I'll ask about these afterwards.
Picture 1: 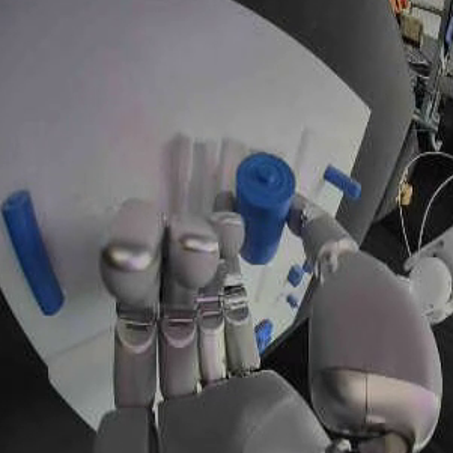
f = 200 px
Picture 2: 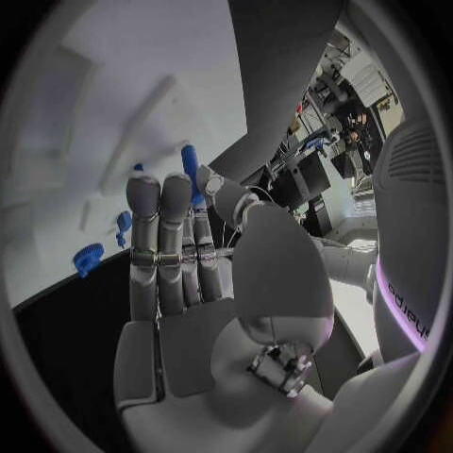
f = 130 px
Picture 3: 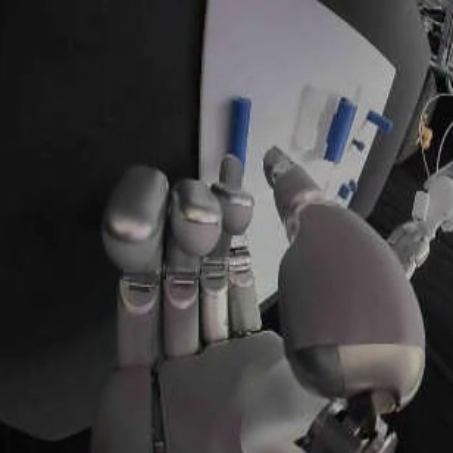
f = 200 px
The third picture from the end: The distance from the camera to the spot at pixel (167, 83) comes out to 9.1 cm.
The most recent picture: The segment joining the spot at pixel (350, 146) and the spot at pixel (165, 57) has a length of 28.6 cm.
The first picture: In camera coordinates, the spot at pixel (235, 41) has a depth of 9.8 cm.
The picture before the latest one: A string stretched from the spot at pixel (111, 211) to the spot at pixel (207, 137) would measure 14.8 cm.
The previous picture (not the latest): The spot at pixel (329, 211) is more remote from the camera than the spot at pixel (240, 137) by 222.1 cm.
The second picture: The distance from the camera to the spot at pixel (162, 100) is 6.8 cm.
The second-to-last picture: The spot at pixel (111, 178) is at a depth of 8.9 cm.
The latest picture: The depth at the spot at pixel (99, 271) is 15.5 cm.
